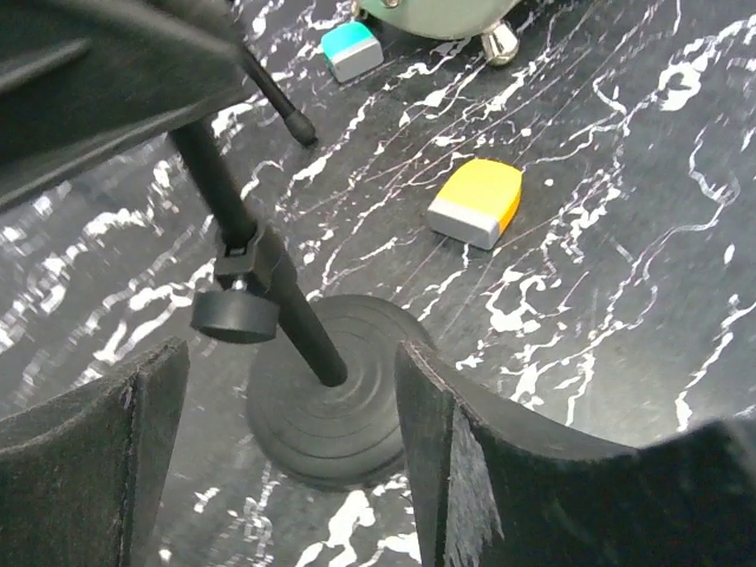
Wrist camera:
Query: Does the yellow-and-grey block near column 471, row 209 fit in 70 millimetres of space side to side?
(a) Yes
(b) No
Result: (a)
